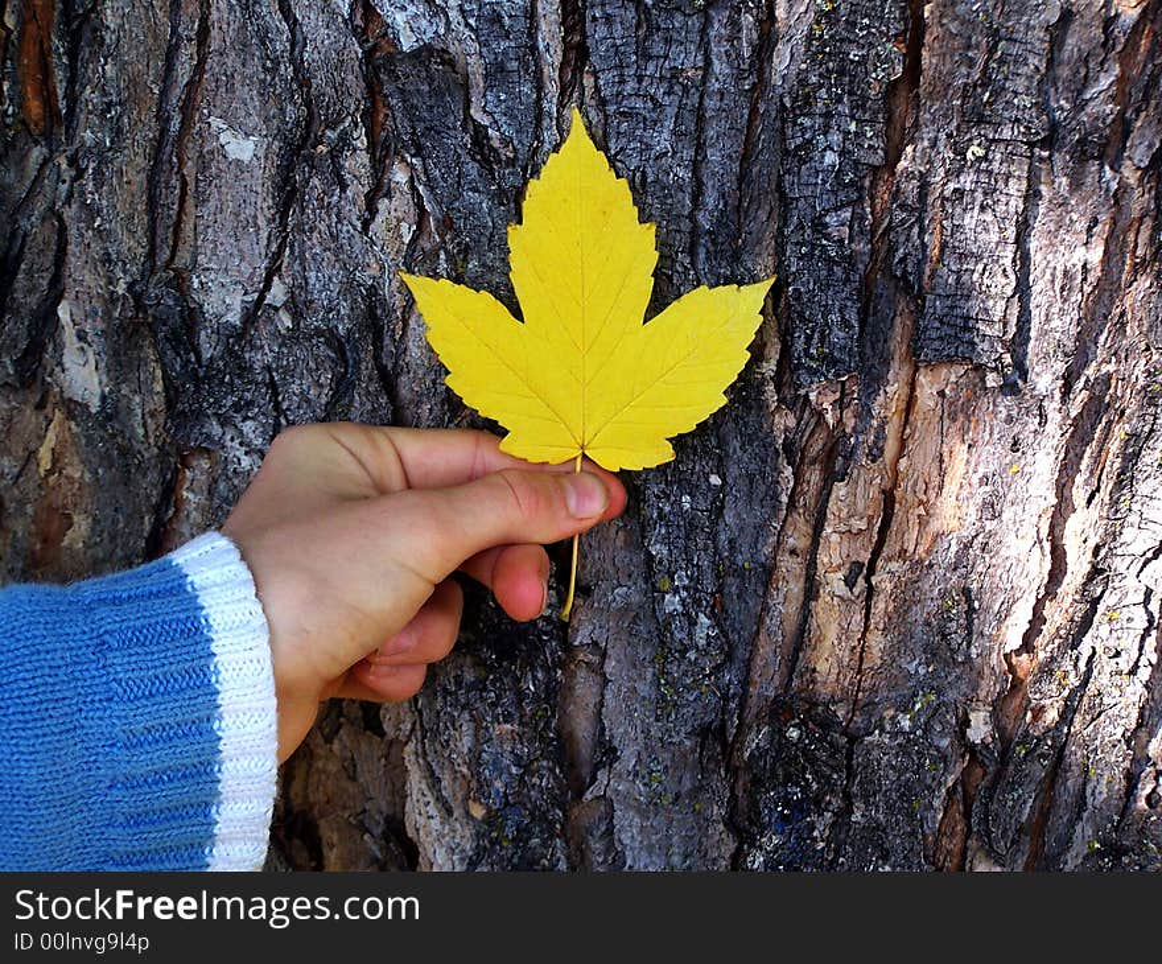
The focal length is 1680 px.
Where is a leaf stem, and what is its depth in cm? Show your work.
Location: (575, 563)
Edges: (568, 621), (580, 453)
Apparent size = √((580 − 568)² + (621 − 453)²) = 168 px
Real size ≈ 5.4 cm
Distance = focal length × real size ÷ apparent size = 1680 × 5.4 ÷ 168 = 54.0 cm
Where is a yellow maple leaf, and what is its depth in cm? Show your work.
Location: (586, 330)
Edges: (511, 227), (670, 457)
Apparent size = √((670 − 511)² + (457 − 227)²) = 280 px
Real size ≈ 8.3 cm
Distance = focal length × real size ÷ apparent size = 1680 × 8.3 ÷ 280 = 49.8 cm
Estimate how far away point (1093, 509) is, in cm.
52.2
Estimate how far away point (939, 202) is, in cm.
50.3
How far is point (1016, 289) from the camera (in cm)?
50.6
